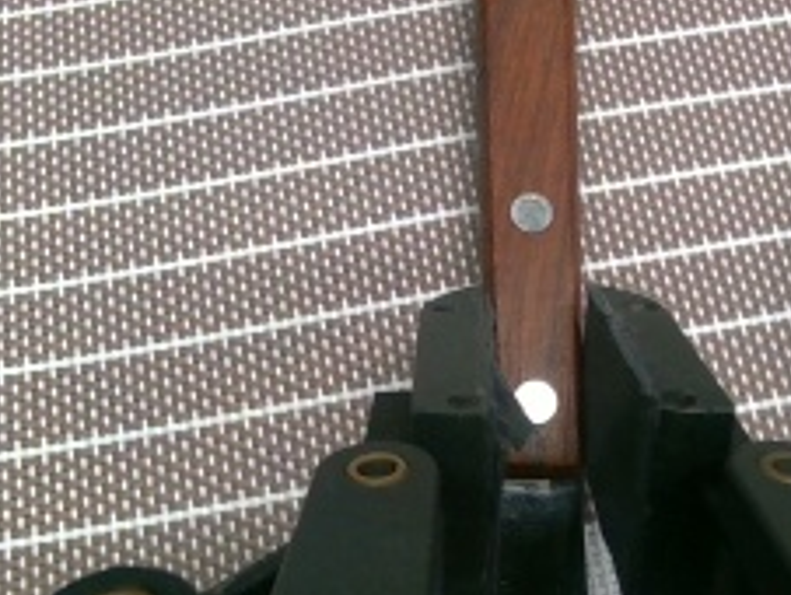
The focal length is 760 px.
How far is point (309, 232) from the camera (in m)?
0.120
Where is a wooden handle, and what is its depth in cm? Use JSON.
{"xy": [526, 1], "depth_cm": 10.2}
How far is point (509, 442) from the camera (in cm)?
8.9
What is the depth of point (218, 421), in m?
0.112
